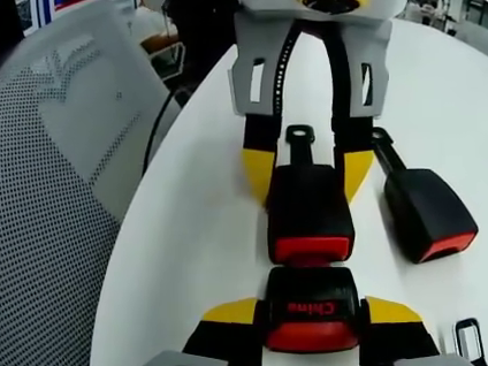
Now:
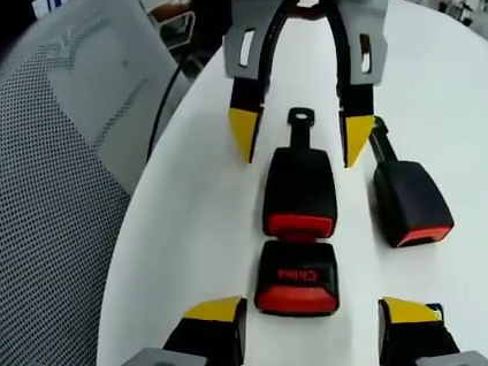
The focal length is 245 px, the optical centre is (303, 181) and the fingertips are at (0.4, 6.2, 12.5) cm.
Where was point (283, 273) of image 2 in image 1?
[295, 307]
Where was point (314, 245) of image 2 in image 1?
[329, 270]
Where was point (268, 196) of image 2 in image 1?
[272, 217]
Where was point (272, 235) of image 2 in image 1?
[279, 262]
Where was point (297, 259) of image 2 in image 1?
[307, 290]
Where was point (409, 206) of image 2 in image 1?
[428, 216]
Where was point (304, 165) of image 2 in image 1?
[308, 182]
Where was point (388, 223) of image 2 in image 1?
[407, 237]
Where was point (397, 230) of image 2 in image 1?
[419, 244]
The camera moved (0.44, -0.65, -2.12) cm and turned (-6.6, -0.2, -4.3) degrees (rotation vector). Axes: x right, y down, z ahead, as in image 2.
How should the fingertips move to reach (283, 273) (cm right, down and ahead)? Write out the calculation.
Match in image 1: (295, 307)
Lens distortion: too large to triangulate
Depth ≈ 13.7 cm
Right of the camera ≈ -1.2 cm
Down from the camera ≈ 5.4 cm
From the fingertips = (right, down, depth) - fingertips = (-1.2, 5.4, 13.7) - (0.4, 6.2, 12.5) = (-1.6, -0.8, 1.2) cm
Between the fingers? maybe
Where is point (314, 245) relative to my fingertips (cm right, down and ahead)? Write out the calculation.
Match in image 1: (329, 270)
Lens distortion: small
Corrected for the turn = (329, 270) rotated by (6.6, 0.2, 4.3) degrees = (323, 241)
Parallax in x = 323 - 314 = 9 px, too small to triangulate
Depth ≈ 15.5 cm
Right of the camera ≈ 0.7 cm
Down from the camera ≈ 4.2 cm
From the fingertips = (right, down, depth) - fingertips = (0.7, 4.2, 15.5) - (0.4, 6.2, 12.5) = (0.3, -2.0, 3.0) cm
Between the fingers? no
